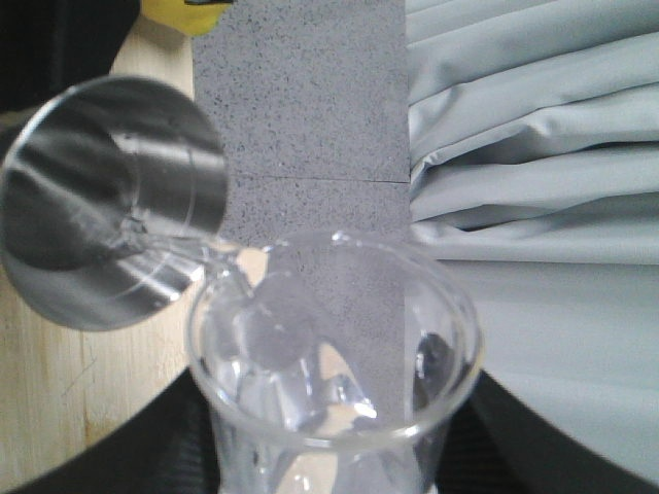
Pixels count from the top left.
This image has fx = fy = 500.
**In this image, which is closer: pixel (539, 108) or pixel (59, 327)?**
pixel (59, 327)

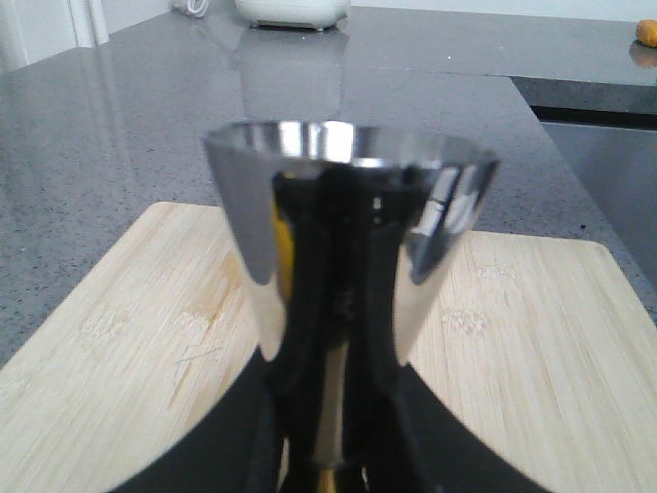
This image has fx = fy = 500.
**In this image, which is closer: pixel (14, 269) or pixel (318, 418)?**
pixel (318, 418)

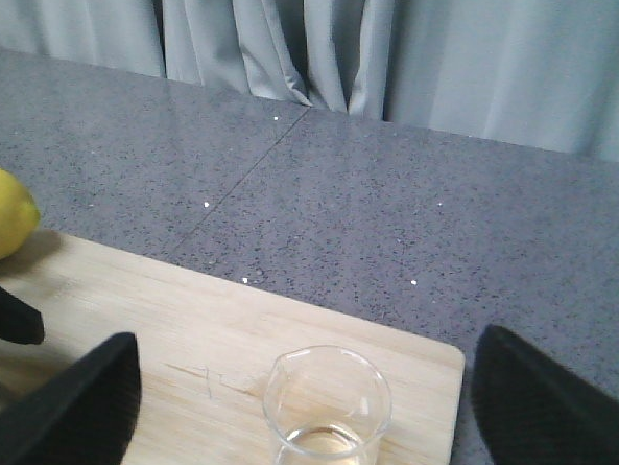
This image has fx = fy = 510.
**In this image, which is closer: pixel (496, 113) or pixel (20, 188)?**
pixel (20, 188)

